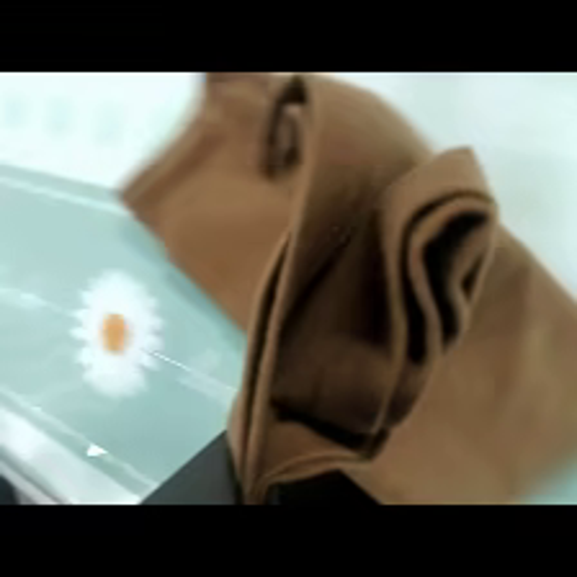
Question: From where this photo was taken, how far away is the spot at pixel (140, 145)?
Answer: about 57.0 cm

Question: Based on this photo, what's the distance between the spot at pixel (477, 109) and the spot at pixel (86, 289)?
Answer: about 40.4 cm

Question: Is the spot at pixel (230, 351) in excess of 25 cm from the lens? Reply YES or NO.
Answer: YES

